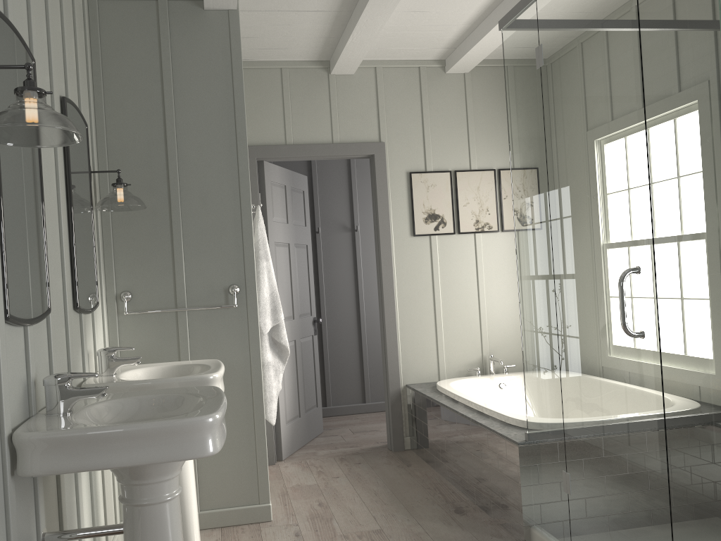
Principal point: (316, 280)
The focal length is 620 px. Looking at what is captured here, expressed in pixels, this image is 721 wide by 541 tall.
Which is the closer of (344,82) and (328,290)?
(344,82)

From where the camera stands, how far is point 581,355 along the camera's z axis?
2.33 m

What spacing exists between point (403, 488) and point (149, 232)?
2.05m

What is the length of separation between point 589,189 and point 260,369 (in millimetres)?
1822

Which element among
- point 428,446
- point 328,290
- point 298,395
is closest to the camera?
point 428,446

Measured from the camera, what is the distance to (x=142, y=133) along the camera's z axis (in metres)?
3.19

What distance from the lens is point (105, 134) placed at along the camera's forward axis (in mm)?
3146

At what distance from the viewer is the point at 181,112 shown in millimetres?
3218

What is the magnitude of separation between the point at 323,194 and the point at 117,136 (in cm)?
275

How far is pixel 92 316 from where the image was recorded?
9.05 ft

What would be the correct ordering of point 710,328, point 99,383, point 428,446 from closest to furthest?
1. point 710,328
2. point 99,383
3. point 428,446

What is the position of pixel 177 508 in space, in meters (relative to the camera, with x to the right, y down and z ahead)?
(-0.42, 0.68, 1.85)

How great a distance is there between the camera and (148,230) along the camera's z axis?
3.19m

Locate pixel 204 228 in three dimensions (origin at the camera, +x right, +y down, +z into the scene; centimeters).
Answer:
(-58, -27, 323)

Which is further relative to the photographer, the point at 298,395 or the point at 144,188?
the point at 298,395

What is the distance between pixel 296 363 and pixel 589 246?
279 cm

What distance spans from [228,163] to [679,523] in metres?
2.47

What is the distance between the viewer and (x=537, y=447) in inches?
107

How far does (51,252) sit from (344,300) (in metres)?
3.76

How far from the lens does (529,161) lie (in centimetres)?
263

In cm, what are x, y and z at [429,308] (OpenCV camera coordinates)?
(81, 20, 448)

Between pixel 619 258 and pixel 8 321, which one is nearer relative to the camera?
pixel 8 321

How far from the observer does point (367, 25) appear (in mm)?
3566
